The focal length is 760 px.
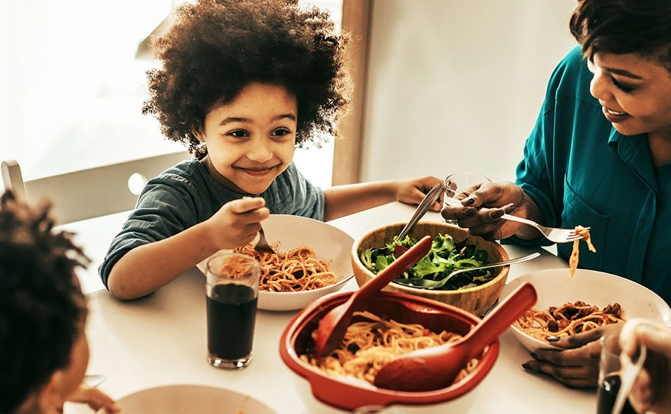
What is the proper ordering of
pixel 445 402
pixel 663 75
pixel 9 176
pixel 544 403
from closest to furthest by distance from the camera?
pixel 445 402, pixel 544 403, pixel 663 75, pixel 9 176

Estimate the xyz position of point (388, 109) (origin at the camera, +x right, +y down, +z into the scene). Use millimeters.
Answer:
(254, -471, 3650)

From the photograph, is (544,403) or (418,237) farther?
(418,237)

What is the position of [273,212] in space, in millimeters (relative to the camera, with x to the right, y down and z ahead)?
(-166, 16, 2037)

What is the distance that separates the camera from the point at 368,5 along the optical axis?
3.56 m

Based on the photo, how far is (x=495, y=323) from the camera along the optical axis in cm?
116

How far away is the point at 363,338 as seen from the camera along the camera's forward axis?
1.27m

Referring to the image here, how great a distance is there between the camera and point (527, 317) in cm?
150

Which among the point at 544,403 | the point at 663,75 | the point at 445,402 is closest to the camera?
the point at 445,402

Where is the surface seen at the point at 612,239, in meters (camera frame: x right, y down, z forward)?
(0.70, 0.08, 1.90)

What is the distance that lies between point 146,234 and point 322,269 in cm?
39

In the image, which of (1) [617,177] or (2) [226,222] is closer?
(2) [226,222]

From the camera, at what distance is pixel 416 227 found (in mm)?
1676

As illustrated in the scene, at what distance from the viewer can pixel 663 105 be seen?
5.24ft

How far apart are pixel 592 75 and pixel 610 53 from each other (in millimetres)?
390

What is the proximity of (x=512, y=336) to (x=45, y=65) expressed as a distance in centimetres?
224

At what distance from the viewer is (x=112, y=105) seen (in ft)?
10.5

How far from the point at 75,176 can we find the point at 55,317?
118cm

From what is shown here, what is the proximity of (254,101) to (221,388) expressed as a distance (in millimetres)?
793

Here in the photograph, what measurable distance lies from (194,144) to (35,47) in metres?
1.25

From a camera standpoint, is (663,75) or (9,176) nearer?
(663,75)

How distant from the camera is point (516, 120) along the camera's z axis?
3194 mm

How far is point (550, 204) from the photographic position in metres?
2.07
